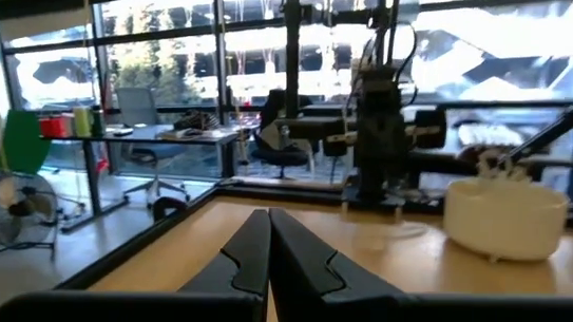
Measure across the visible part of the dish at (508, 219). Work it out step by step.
Actual size ≈ 11.6 cm
Edges: (501, 257), (508, 182)
Size in pixels = √((508 − 501)² + (257 − 182)²) = 75 px
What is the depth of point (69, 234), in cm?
289.9
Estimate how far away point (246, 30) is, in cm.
332.5
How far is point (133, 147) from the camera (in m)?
3.723
